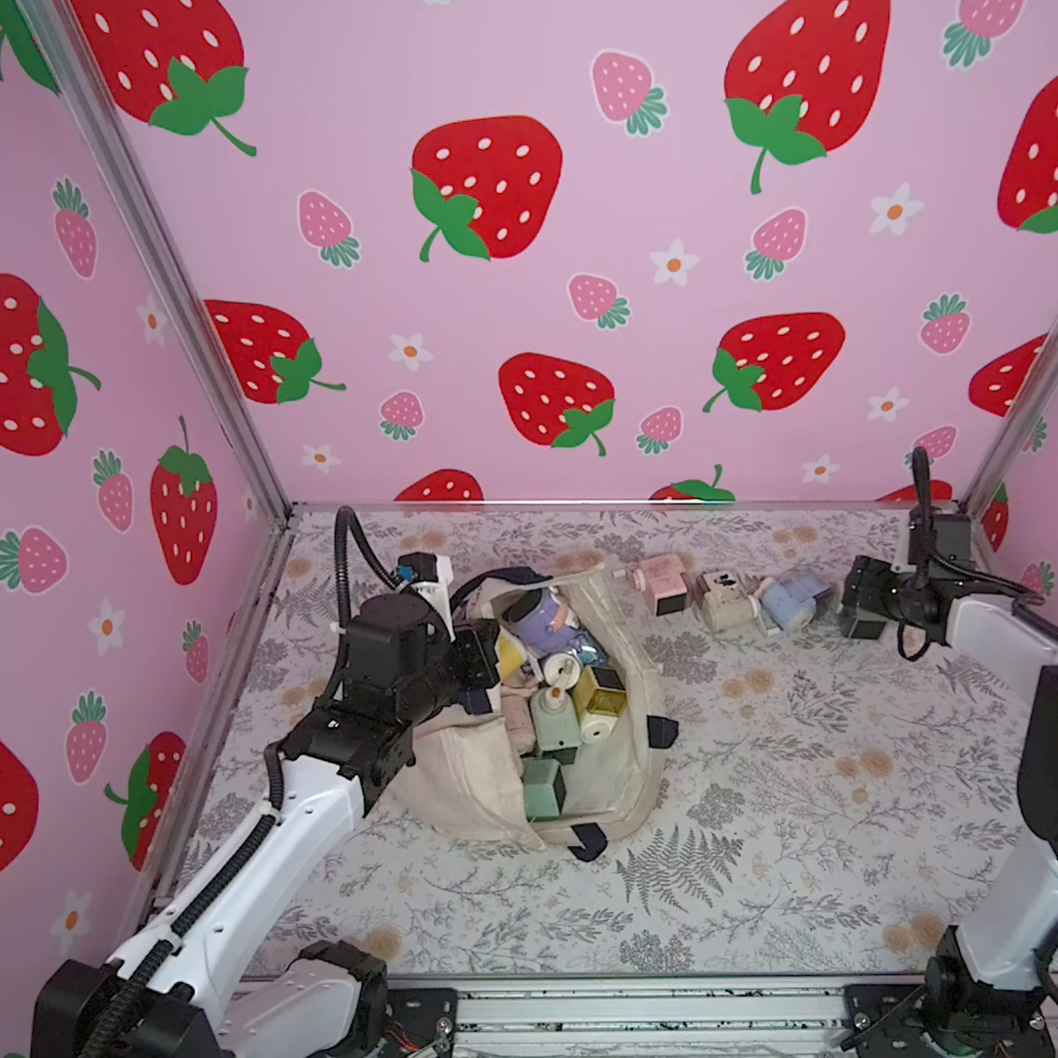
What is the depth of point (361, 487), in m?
1.254
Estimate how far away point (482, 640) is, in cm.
70.7
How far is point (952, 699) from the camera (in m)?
1.008
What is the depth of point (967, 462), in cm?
121.6
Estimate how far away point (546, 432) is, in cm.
116.7
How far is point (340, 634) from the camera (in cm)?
60.2
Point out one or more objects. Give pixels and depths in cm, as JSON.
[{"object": "pink pencil sharpener", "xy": [664, 573], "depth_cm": 107.6}]
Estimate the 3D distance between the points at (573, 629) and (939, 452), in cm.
70.8
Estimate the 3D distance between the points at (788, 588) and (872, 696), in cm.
18.7
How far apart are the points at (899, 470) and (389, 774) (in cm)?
99.1
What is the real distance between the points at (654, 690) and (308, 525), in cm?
69.5
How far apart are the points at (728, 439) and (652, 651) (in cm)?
37.1
